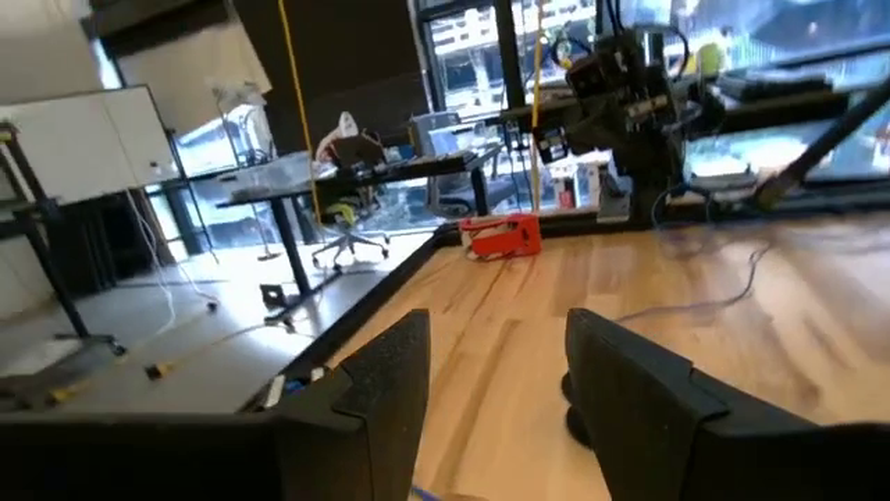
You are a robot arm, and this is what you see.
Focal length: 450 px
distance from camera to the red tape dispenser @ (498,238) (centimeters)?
69.7 cm
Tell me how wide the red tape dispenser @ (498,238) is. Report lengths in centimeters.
6.1 cm
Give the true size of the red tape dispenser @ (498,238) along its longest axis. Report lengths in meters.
0.123 m
